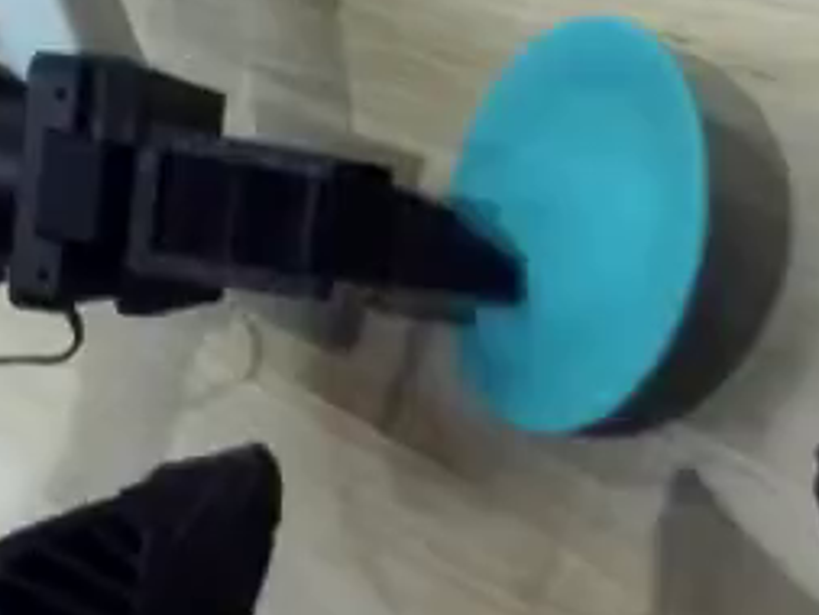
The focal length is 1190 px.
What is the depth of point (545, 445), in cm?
34.9
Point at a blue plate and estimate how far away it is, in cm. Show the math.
Position in the image: (581, 173)
Edges: (579, 21), (579, 428)
Size in pixels = 428 - 21 = 407 px
Actual size ~ 11.2 cm
Distance from the camera = focal length * actual size / size in pixels = 1190 * 11.2 / 407 = 32.7 cm
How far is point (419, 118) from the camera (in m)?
0.390
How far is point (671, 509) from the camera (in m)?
0.326
